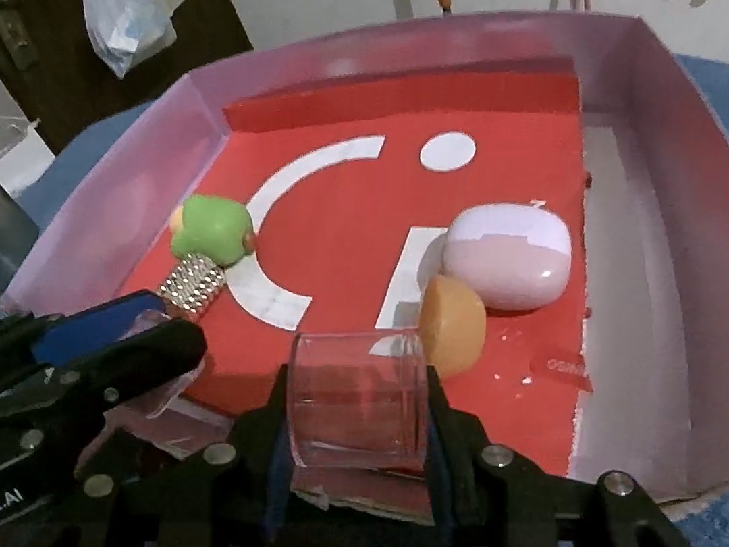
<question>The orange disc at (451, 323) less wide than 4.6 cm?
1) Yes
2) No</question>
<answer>1</answer>
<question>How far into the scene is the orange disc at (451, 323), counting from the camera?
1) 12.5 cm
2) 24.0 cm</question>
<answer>1</answer>
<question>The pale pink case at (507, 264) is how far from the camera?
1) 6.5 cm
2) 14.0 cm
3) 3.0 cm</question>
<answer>2</answer>
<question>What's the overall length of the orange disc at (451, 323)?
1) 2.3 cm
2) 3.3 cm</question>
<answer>2</answer>
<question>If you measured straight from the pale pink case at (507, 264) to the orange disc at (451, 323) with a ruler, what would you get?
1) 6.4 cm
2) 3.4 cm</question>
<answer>2</answer>
